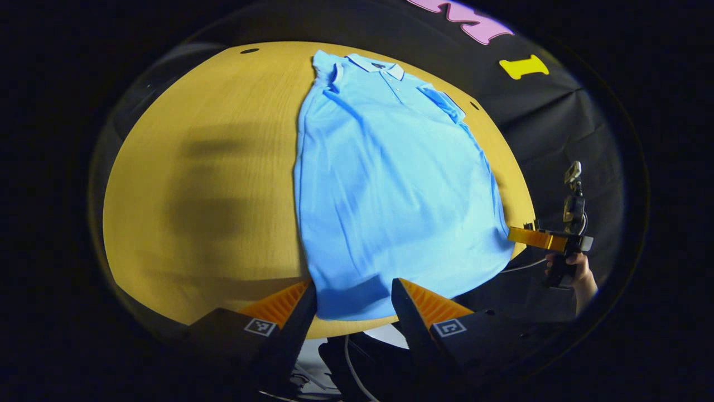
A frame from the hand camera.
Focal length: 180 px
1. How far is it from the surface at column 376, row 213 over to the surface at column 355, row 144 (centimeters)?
9.2cm
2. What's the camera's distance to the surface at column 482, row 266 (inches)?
9.0in
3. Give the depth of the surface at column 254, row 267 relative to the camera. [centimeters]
12.2cm
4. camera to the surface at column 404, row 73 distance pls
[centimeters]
36.7cm
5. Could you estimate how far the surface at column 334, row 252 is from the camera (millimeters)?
151mm
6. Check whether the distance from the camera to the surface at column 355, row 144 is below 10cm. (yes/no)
No
